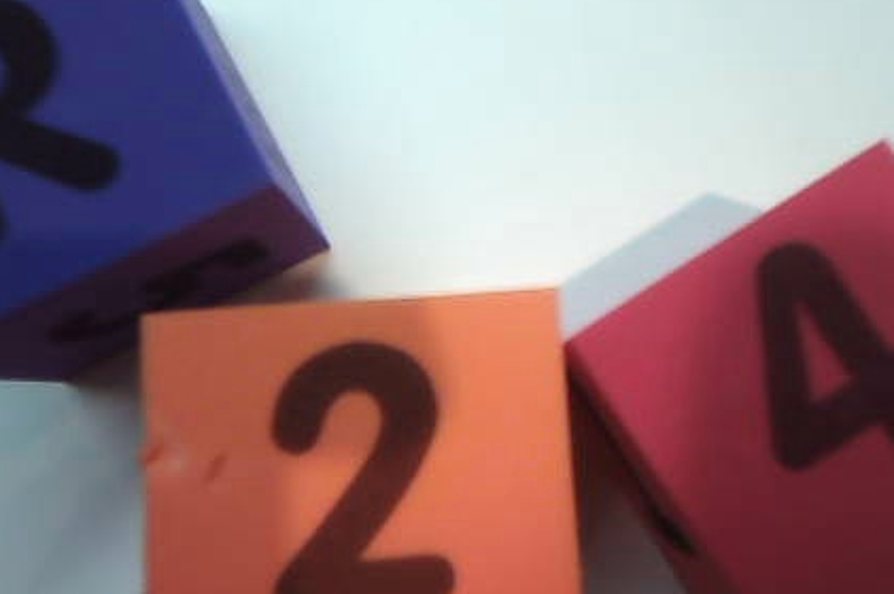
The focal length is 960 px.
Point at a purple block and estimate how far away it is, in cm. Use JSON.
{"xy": [58, 166], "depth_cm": 11.9}
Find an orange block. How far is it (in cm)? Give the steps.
Position in the image: (364, 552)
Edge pixels: (148, 534), (571, 505)
Apparent size = sqrt((571 - 148)^2 + (534 - 505)^2) = 424 px
Physical size: about 5.0 cm
Depth = focal length * physical size / apparent size = 960 * 5.0 / 424 = 11.3 cm
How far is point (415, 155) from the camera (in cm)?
17.4
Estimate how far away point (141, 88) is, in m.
0.12
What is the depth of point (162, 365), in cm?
11.6
